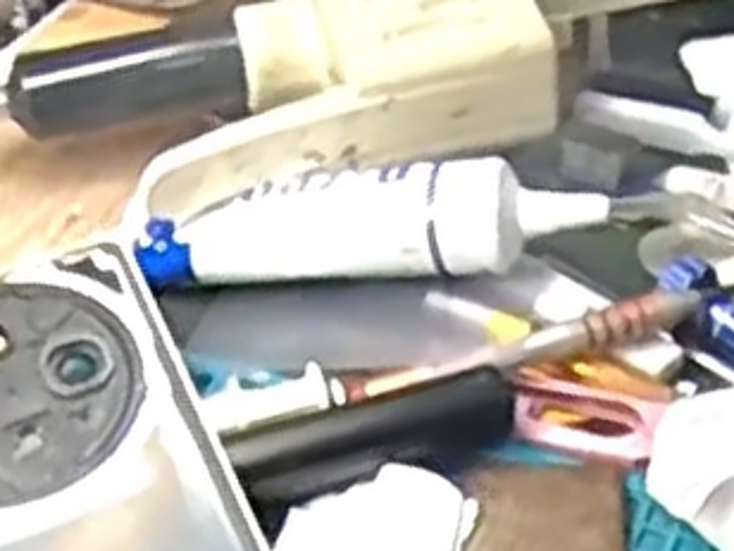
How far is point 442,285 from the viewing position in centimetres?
43.0

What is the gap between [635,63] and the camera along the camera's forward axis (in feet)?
1.664

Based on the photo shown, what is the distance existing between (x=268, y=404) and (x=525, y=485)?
62 millimetres

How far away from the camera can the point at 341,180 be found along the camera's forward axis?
43.6cm

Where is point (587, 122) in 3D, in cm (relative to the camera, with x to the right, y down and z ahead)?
(6.2, -4.3, 46.5)

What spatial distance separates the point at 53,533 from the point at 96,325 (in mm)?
53

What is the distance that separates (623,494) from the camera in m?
0.377

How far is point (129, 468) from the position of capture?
36.5 cm

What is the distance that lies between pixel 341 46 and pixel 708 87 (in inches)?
4.56

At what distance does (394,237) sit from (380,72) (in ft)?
0.169

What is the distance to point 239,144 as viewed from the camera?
43.9 centimetres

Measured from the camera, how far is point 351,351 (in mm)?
421

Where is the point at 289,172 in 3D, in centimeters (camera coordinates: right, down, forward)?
(-2.1, -2.8, 44.8)

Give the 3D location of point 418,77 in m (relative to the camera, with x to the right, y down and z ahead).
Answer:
(0.014, -0.053, 0.447)

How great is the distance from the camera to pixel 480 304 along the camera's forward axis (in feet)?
1.399

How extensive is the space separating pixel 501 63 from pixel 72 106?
0.122m

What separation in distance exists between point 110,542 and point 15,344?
59 mm

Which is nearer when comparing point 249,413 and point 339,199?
point 249,413

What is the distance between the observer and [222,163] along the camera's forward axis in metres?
0.440
